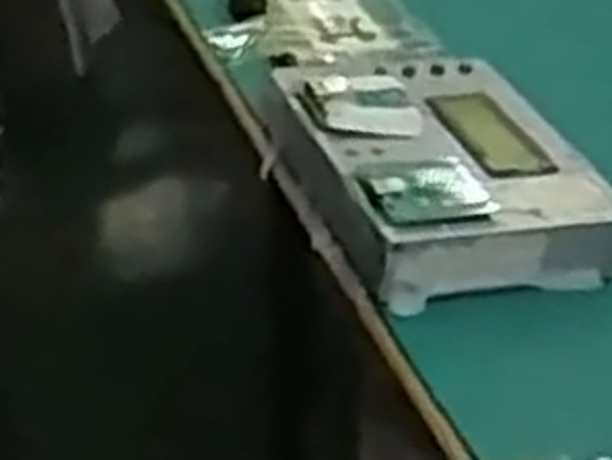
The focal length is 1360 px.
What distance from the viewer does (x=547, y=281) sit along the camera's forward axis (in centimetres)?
46.8

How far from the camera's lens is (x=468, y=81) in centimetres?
55.4

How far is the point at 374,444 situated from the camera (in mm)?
1031

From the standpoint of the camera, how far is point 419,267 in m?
0.452

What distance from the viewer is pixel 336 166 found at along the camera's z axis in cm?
48.6

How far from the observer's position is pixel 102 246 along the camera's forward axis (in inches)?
81.57

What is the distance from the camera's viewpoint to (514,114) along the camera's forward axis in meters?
0.533

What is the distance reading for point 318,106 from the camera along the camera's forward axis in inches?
20.21

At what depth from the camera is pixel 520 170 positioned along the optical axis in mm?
489
